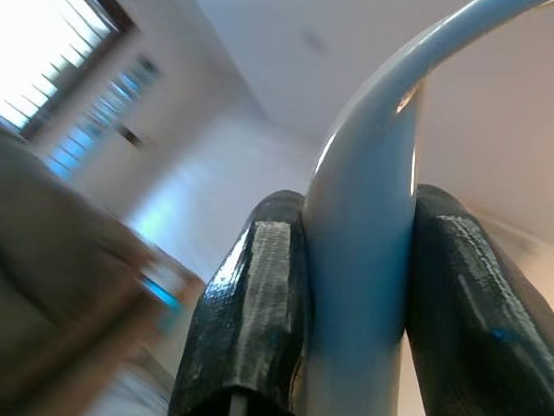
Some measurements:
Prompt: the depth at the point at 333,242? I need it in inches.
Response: Approx. 3.0 in.

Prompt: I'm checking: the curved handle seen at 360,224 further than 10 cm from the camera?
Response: No.

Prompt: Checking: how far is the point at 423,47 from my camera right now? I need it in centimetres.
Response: Approx. 6.4 cm.

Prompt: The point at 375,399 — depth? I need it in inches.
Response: Approx. 3.5 in.

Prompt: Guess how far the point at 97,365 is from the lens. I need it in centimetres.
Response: Approx. 89.1 cm.

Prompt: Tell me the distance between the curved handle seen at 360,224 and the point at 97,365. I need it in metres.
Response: Approx. 0.959 m.

